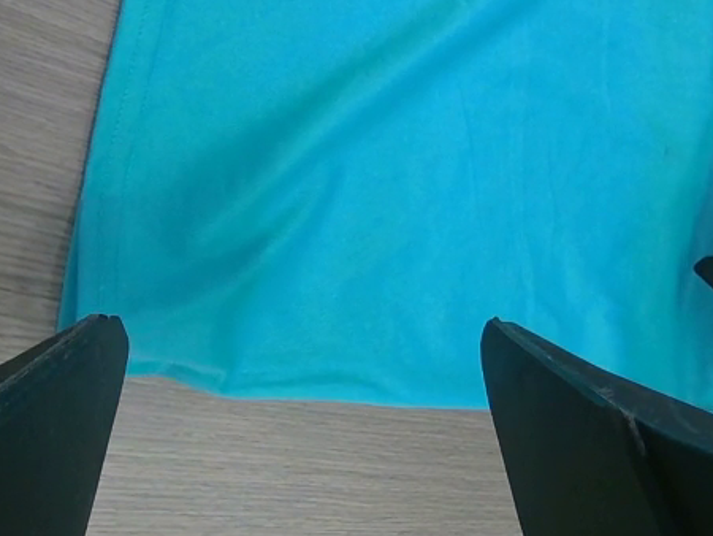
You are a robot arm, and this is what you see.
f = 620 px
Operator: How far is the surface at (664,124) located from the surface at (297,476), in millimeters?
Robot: That's roughly 331 mm.
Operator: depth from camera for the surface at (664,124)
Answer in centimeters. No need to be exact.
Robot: 42 cm.
